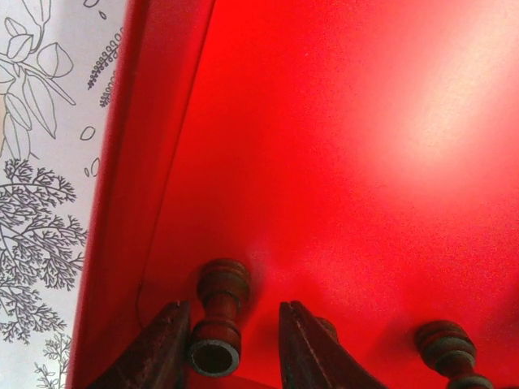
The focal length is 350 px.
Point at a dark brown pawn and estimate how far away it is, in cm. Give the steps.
Position in the image: (444, 344)
Edges: (432, 369), (475, 349)
Span in pixels = sqrt((475 - 432)**2 + (369 - 349)**2) = 47 px
Physical span ~ 1.4 cm
Distance = focal length * physical span / span in pixels = 350 * 1.4 / 47 = 10.4 cm
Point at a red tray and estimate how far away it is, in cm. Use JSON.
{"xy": [336, 149], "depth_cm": 9.1}
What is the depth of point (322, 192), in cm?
9.7
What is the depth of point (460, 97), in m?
0.08
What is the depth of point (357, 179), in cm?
9.4
